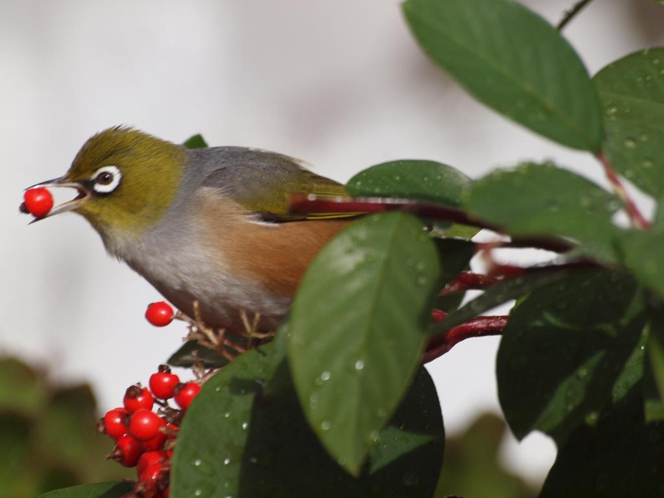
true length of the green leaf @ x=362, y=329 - 5 centimeters
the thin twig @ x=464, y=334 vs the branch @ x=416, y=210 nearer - the branch
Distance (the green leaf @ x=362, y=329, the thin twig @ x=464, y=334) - 7 centimeters
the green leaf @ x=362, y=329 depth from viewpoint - 25 centimeters
